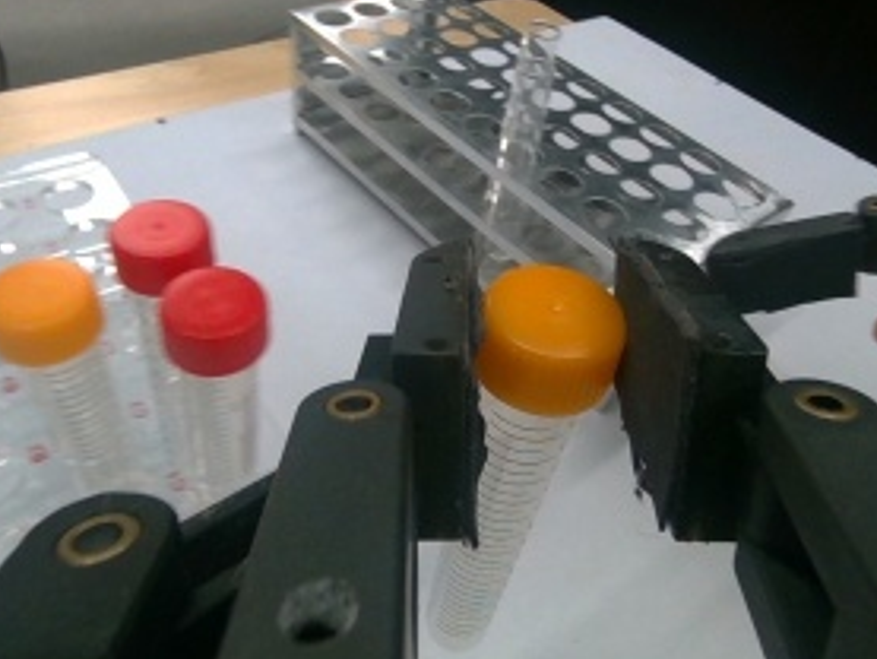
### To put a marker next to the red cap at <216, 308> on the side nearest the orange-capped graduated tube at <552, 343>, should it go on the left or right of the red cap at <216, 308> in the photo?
right

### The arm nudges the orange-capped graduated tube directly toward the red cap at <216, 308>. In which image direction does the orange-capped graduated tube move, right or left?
left

